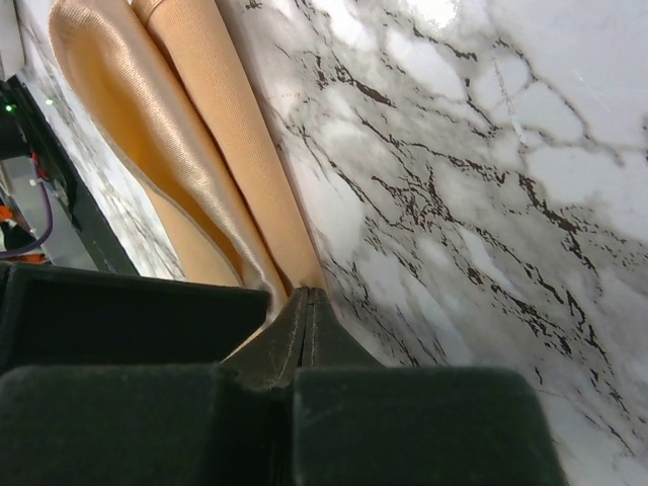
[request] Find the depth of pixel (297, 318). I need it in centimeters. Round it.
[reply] 11
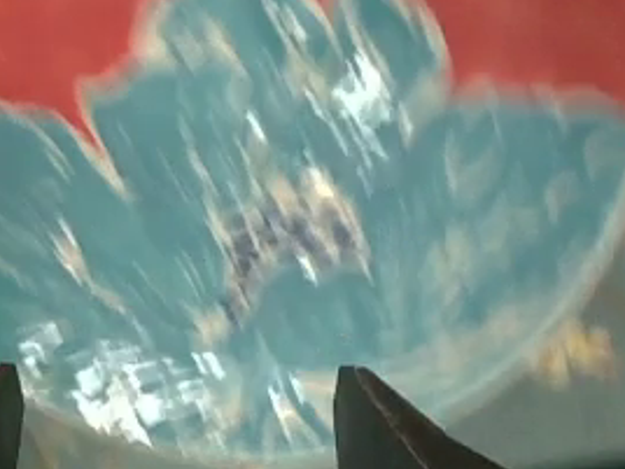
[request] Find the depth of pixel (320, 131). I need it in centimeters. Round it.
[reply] 24
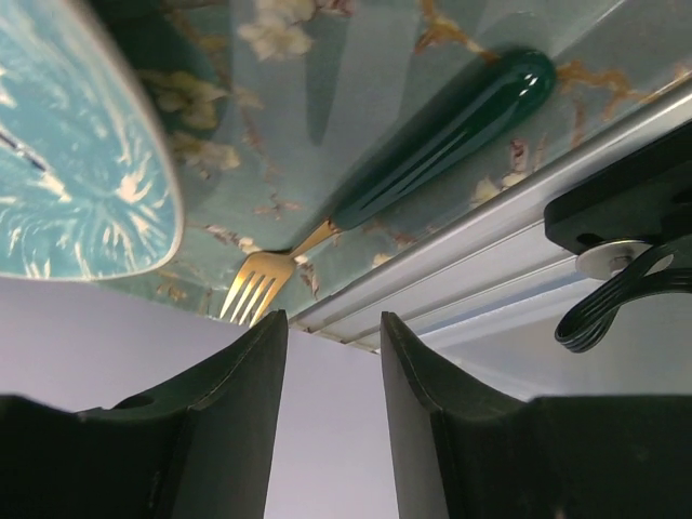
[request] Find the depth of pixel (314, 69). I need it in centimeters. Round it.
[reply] 10
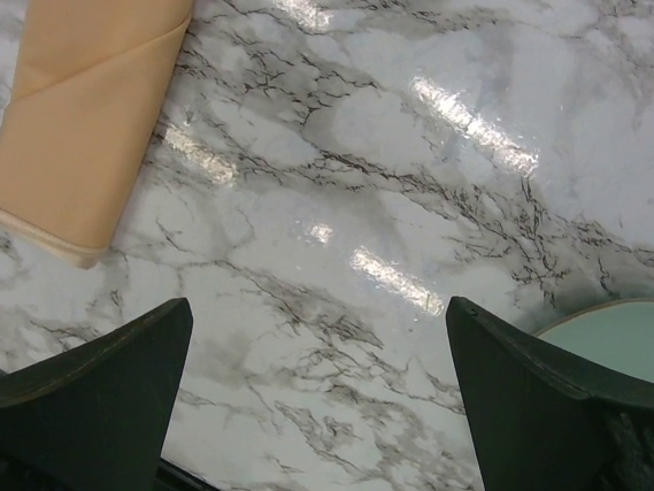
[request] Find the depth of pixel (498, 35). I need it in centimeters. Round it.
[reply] 25
